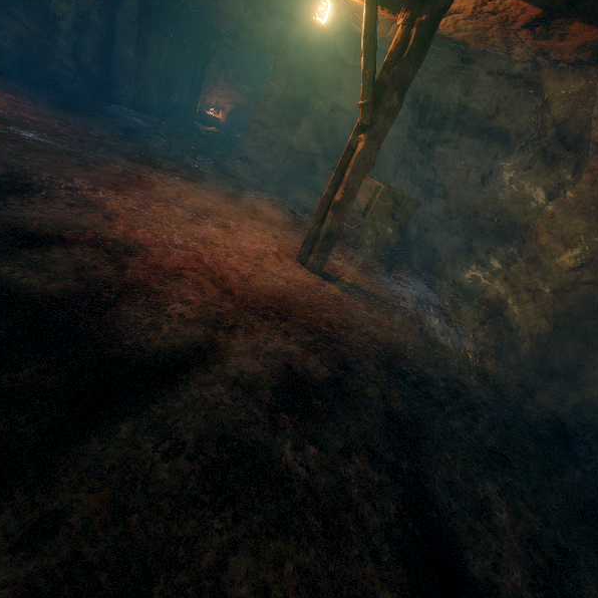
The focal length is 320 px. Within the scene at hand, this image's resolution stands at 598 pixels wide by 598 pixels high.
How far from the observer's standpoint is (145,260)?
415cm

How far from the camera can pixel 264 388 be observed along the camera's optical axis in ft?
9.84

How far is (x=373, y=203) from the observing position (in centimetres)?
833

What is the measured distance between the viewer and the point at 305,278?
566cm

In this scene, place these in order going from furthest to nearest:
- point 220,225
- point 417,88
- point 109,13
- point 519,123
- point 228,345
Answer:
point 109,13
point 417,88
point 519,123
point 220,225
point 228,345

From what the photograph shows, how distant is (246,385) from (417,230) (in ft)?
33.6

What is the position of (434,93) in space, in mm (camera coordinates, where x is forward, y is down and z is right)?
(9935, -6373, 4217)

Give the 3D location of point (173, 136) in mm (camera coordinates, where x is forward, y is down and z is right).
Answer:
(12063, -6149, -4798)

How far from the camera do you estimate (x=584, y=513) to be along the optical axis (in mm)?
3472

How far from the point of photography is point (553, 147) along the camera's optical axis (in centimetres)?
724

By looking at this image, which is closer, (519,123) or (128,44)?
(519,123)

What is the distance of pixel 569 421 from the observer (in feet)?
15.3

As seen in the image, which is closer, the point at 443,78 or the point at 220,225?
the point at 220,225

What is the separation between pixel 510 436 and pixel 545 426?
0.90m

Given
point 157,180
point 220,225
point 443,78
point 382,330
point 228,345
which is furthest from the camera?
point 443,78

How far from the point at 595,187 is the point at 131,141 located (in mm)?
10097

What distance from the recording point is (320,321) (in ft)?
15.1

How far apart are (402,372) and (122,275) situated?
377 cm

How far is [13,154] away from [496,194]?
422 inches

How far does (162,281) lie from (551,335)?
664cm

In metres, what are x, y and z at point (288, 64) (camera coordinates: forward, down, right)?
(11.84, -8.72, -0.40)

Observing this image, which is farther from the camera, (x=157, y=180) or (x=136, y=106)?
(x=136, y=106)

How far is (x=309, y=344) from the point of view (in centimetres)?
395
